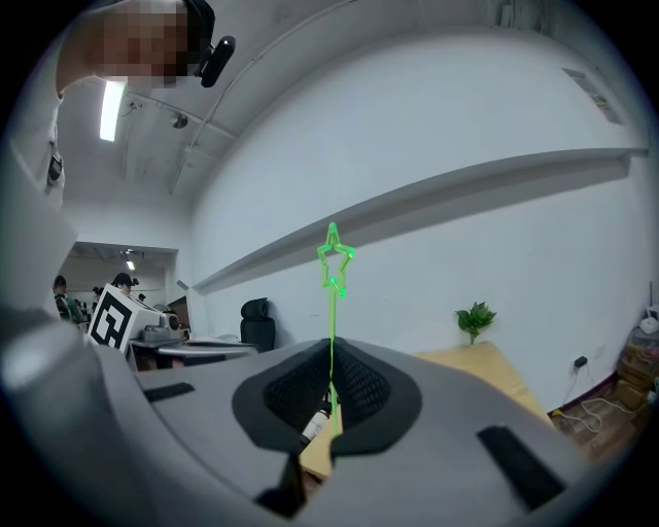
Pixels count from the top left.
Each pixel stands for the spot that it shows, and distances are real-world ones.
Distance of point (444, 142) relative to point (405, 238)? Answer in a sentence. The Euclidean distance from point (405, 238) to point (444, 142) measures 49.1 centimeters.
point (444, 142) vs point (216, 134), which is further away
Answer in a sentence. Between point (444, 142) and point (216, 134), the more distant from the lens is point (216, 134).
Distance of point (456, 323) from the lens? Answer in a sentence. The distance from the camera to point (456, 323) is 58.9 centimeters.
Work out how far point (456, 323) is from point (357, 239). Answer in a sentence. distance from point (456, 323) to point (357, 239) is roughly 66.8 centimeters
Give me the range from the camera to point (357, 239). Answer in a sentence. From where the picture was taken, point (357, 239) is about 86.1 centimeters away.
